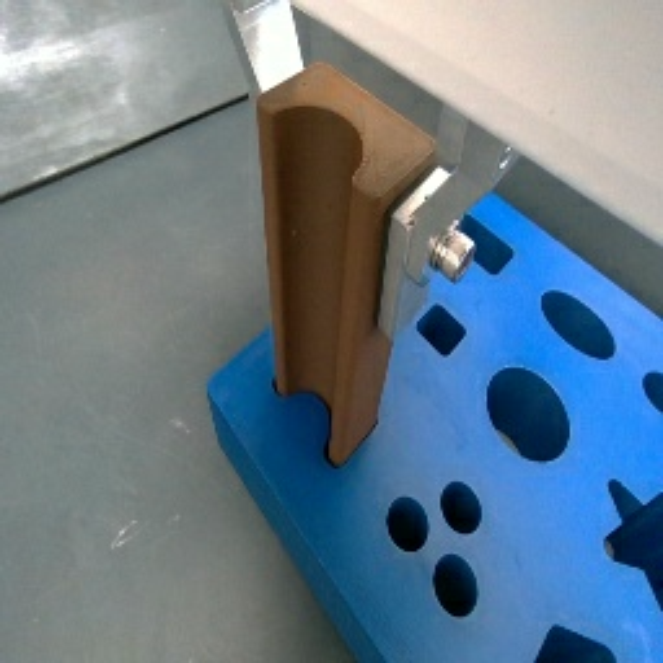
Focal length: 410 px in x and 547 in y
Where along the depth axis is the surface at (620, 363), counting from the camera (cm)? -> Roughly 21.9 cm.
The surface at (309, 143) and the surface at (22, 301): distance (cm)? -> Roughly 27.2 cm.
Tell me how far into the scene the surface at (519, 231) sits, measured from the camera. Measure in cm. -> Roughly 27.2 cm.
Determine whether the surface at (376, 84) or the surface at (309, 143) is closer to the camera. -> The surface at (309, 143).
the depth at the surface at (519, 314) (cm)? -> Roughly 23.5 cm.
